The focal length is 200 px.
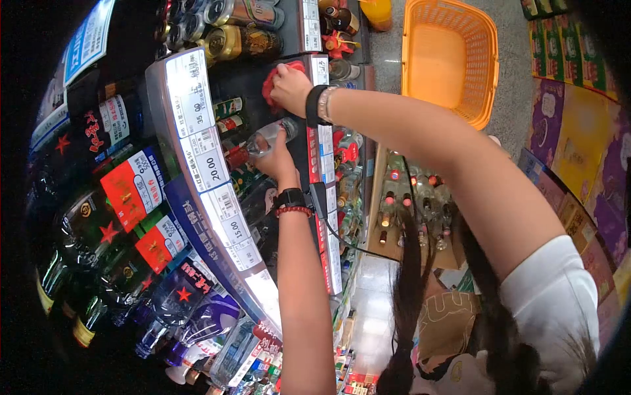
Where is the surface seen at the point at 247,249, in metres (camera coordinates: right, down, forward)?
(-0.112, 0.060, 0.241)

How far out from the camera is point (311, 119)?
0.277 m

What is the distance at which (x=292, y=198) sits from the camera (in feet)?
1.115

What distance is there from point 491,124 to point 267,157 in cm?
93.4

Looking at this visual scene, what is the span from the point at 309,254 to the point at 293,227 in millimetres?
49

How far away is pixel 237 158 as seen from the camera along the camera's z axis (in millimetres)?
309

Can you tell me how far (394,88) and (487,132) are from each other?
47.7 centimetres

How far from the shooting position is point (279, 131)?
36.9 cm

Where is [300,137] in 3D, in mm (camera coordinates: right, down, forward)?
(-79, -156, 454)

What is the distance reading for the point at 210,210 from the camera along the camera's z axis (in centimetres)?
19.1

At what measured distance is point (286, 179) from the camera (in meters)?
0.348

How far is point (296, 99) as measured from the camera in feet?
0.922

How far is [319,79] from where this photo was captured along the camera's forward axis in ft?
1.232

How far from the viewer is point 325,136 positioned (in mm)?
458

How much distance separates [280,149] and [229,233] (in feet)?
0.661

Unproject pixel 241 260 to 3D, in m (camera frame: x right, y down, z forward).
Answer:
(-0.123, 0.075, 0.242)
